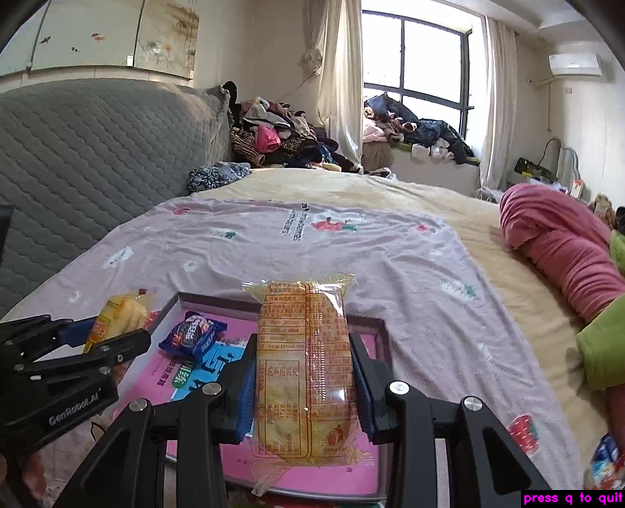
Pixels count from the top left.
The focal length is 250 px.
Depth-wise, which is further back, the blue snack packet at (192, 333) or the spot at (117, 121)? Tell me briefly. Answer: the spot at (117, 121)
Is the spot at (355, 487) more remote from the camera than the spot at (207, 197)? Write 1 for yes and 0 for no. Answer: 0
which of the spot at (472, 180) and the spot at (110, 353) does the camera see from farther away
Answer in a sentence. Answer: The spot at (472, 180) is further.
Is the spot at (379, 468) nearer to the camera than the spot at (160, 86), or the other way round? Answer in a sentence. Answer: It looks like the spot at (379, 468) is nearer.
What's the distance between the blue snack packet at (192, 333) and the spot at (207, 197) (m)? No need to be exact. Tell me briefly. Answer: Just about 0.77 meters.
